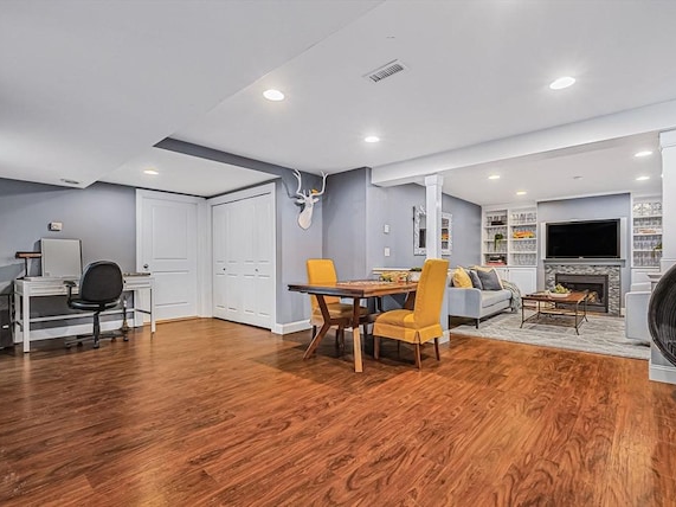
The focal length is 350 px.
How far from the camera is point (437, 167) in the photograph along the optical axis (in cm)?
434

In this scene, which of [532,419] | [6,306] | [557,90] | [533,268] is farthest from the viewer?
[533,268]

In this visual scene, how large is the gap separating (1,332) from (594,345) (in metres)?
6.76

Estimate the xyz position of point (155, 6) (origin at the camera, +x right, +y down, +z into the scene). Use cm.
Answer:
(-71, -96, 140)

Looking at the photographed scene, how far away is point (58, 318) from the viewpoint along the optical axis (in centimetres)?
472

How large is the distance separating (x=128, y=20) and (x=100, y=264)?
351 cm

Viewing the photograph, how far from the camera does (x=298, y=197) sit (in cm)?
508

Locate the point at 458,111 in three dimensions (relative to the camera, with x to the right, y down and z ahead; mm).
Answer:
(1069, -1248, 3093)

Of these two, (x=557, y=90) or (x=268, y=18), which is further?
(x=557, y=90)

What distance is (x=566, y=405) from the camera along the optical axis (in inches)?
95.4

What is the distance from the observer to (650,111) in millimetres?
2910

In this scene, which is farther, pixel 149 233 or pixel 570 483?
pixel 149 233

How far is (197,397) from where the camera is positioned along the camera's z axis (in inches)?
107

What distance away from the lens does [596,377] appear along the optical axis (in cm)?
298

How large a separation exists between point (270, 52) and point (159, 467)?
212cm

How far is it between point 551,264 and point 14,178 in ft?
30.1

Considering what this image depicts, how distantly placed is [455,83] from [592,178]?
4.52 m

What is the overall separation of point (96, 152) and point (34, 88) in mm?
1288

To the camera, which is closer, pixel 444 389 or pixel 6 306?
pixel 444 389

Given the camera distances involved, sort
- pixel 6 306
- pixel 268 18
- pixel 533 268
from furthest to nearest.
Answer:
1. pixel 533 268
2. pixel 6 306
3. pixel 268 18

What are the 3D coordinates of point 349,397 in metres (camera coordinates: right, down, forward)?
(0.09, 1.08, 2.64)

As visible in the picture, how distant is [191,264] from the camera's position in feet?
20.4

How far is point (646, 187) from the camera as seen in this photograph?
20.8 feet
